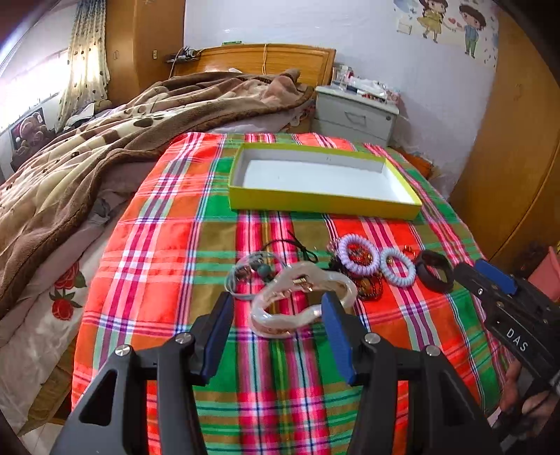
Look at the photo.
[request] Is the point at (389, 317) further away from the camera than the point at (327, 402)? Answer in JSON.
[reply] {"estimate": true}
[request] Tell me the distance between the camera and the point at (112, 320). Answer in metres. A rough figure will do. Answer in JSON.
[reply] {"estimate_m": 0.15}
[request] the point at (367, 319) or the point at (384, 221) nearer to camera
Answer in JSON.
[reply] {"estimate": "point at (367, 319)"}
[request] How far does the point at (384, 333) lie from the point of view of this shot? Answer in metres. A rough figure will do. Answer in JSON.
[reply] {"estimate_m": 0.17}
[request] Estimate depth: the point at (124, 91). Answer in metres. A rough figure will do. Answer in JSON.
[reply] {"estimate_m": 1.27}
